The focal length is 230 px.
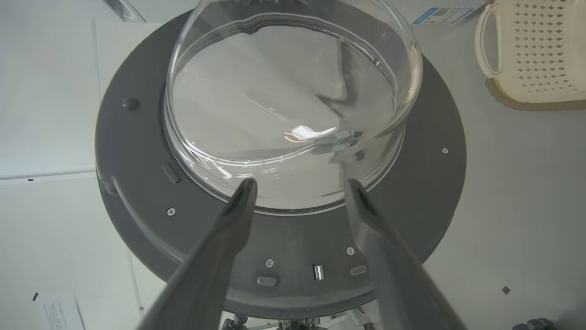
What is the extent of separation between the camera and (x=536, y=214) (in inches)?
15.22

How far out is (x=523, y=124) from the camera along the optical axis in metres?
0.43

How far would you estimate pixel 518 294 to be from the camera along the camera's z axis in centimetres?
37.8

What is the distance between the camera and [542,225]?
377mm

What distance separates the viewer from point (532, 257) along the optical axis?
1.252ft
